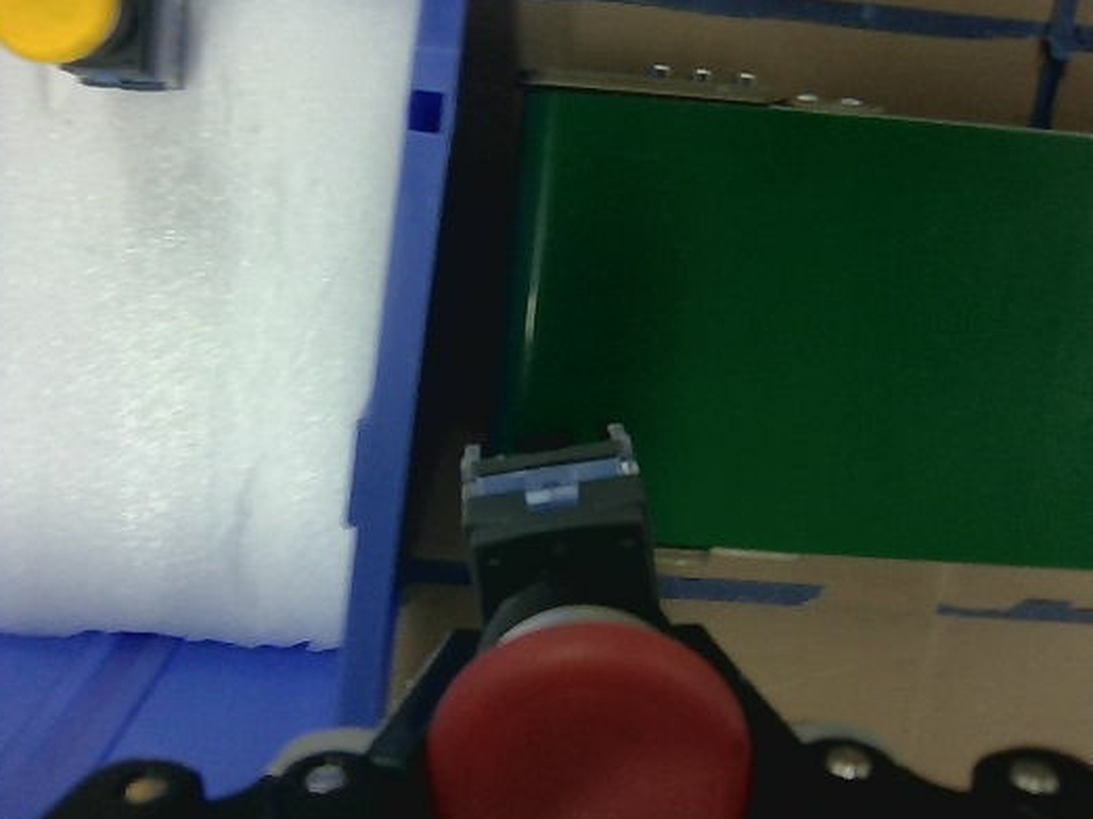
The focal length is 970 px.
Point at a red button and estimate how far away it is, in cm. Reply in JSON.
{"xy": [581, 727], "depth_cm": 11.0}
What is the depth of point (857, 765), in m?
0.109
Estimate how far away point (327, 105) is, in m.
0.349
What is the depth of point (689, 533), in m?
0.335
